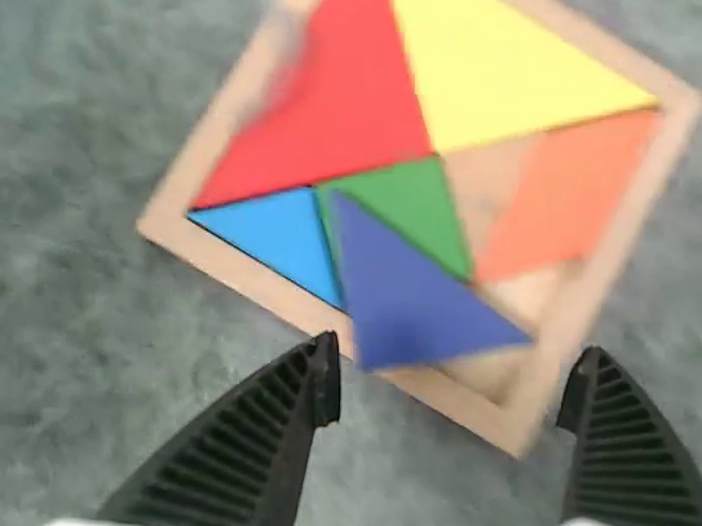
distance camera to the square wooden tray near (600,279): 16.3 cm.
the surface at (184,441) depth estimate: 9.3 cm.
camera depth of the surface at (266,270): 16.1 cm.
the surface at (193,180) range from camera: 16.3 cm.
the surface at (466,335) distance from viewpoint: 15.6 cm.
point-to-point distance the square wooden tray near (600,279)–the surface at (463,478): 6.9 cm.
